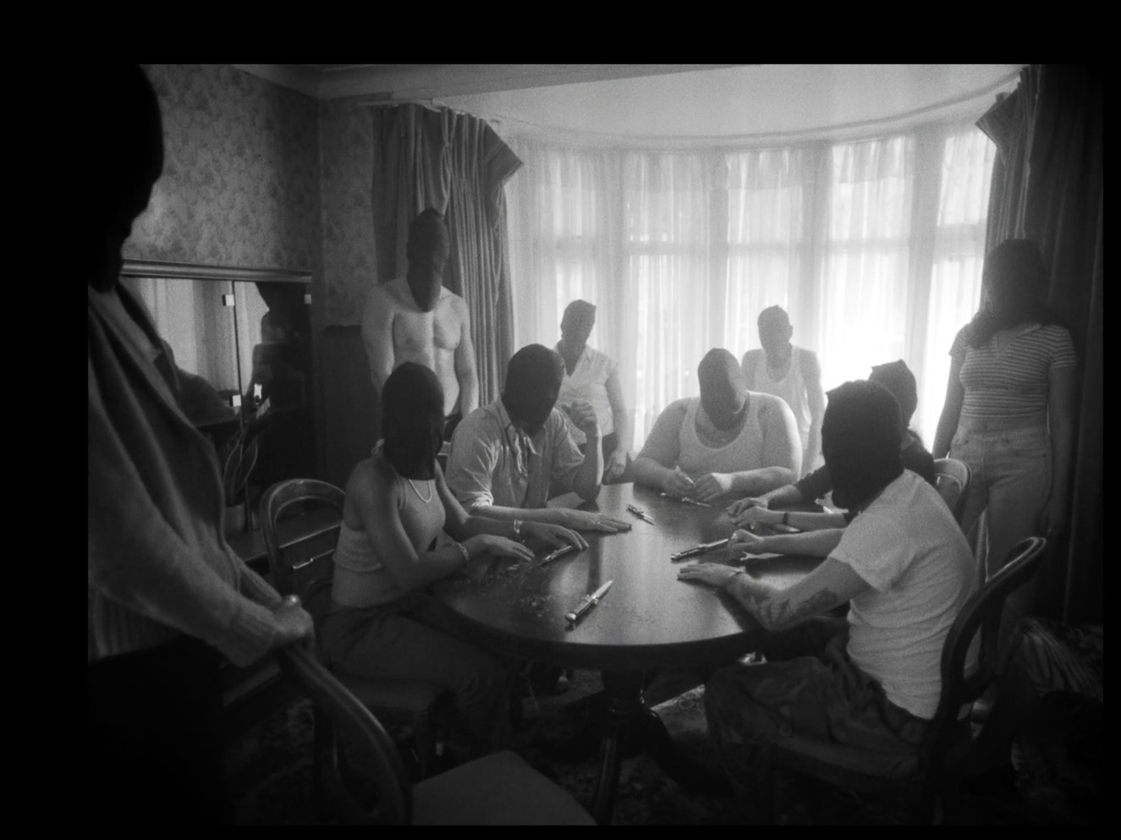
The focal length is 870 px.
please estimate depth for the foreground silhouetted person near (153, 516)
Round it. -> Maybe 129 cm.
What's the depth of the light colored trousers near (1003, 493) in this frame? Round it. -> Somewhere near 263 cm.
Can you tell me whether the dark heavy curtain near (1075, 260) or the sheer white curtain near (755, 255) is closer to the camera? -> Closer: the dark heavy curtain
